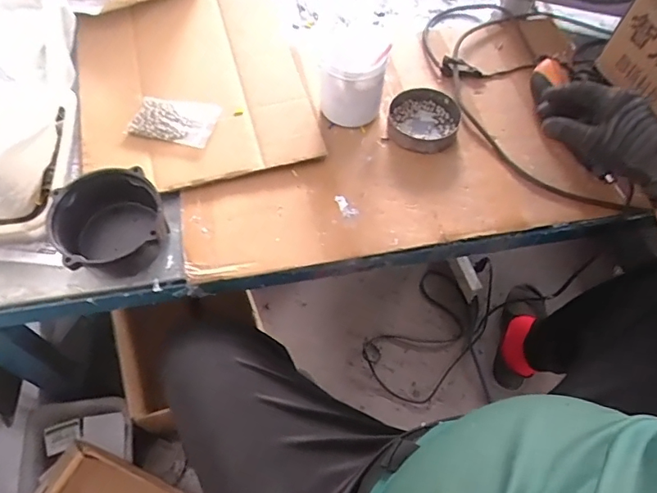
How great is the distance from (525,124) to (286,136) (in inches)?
14.57

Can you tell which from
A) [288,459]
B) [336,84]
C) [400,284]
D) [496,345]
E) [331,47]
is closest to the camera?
[288,459]

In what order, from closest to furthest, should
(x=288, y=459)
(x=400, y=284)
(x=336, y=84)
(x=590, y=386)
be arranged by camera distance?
(x=288, y=459) < (x=590, y=386) < (x=336, y=84) < (x=400, y=284)

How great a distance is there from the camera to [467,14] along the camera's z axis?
0.931 m

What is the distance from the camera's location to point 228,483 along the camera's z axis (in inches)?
21.12

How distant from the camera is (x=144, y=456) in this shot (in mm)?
948

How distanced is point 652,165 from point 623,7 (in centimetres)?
45.0

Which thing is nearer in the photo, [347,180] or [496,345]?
[347,180]

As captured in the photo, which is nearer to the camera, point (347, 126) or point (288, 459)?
point (288, 459)

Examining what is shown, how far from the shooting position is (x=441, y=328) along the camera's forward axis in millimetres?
1196

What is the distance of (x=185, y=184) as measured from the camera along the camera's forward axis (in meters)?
0.675

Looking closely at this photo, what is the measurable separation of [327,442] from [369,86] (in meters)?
0.460

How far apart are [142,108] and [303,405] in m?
0.488

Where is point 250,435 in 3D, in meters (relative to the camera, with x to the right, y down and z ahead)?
(-0.085, 0.204, 0.532)

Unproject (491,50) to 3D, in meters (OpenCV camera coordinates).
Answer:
(0.281, -0.338, 0.847)

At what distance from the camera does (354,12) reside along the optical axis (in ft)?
2.989

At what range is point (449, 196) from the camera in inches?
26.66

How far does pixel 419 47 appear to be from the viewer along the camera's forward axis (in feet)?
2.838

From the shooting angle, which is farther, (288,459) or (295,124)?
(295,124)

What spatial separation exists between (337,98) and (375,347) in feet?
2.100

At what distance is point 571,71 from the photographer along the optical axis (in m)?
0.780

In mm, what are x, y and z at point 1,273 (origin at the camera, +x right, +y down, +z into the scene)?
(-415, 35, 623)

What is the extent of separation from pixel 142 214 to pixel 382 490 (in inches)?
17.06
